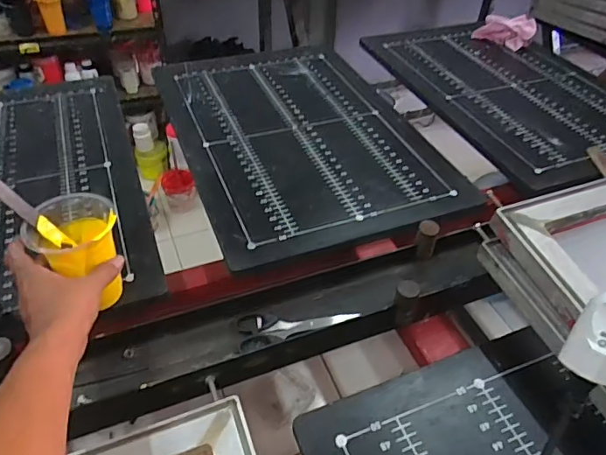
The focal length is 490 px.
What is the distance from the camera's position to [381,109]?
938mm

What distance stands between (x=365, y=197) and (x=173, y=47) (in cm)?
216.1

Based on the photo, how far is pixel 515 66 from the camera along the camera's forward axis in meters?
1.113

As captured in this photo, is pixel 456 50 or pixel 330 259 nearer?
pixel 330 259

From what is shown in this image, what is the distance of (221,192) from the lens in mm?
735

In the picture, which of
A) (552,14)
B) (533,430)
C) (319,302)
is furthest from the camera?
(552,14)

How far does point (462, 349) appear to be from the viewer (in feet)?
1.844

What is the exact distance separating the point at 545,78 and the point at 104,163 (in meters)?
0.909

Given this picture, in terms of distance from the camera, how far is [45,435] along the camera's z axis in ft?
1.012

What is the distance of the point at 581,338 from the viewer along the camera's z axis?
1.194 ft

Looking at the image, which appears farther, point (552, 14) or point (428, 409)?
point (552, 14)

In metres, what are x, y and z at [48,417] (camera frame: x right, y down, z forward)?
(-0.166, 0.124, 0.323)

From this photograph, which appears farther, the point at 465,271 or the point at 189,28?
the point at 189,28

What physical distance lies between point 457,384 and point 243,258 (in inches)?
11.86

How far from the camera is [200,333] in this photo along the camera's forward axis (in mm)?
545

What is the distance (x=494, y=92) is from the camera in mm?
1007

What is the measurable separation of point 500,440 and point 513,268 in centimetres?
17.5

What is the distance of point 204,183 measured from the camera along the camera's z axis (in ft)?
2.481

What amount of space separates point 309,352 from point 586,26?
46.07 inches

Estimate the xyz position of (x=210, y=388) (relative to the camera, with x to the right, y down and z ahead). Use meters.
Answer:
(-0.092, 0.160, 0.488)

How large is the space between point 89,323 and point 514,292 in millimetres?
429

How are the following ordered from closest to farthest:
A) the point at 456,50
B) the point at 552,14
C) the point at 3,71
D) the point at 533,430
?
the point at 533,430, the point at 456,50, the point at 552,14, the point at 3,71

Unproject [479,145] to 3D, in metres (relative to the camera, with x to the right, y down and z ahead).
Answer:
(0.316, -0.146, 0.876)
